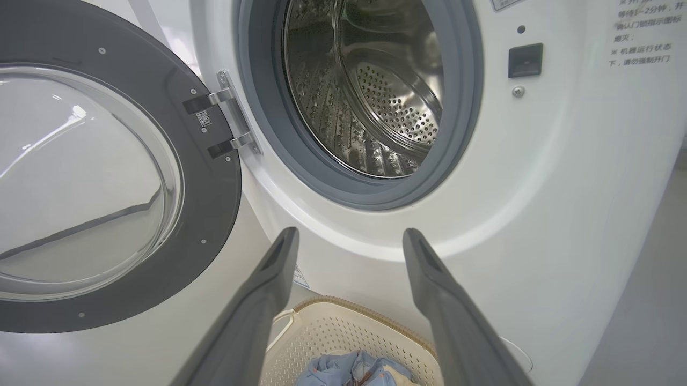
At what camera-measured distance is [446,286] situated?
7.7cm

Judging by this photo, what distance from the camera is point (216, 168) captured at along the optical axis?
44.0cm

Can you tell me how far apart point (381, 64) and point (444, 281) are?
2.186ft

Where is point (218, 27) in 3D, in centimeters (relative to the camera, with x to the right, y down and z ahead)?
(-17.5, -26.5, 36.5)

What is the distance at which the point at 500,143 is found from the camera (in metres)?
0.240

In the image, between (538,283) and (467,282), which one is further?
(467,282)

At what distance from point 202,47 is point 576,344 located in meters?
0.635

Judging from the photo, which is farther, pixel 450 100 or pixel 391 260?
pixel 391 260

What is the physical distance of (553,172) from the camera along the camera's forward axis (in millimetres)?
211

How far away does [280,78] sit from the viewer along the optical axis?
433mm

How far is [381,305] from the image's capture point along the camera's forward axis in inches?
19.38

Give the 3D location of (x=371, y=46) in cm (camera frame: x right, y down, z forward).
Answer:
(6.8, -39.3, 61.4)

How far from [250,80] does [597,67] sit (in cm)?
38.9

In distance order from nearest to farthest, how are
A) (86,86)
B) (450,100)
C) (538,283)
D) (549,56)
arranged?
(549,56) < (450,100) < (538,283) < (86,86)

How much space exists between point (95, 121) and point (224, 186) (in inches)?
7.32

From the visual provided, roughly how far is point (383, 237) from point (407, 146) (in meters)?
0.354

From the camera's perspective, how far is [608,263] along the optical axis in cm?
22.2

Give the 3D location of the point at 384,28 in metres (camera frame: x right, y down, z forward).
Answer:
(0.090, -0.406, 0.570)

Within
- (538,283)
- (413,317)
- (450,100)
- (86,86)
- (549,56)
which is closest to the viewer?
(549,56)

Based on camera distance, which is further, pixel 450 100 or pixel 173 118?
pixel 173 118

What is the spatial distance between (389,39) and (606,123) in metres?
0.523

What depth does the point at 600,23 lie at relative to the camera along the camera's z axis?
0.489 feet

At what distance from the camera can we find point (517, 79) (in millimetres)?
204
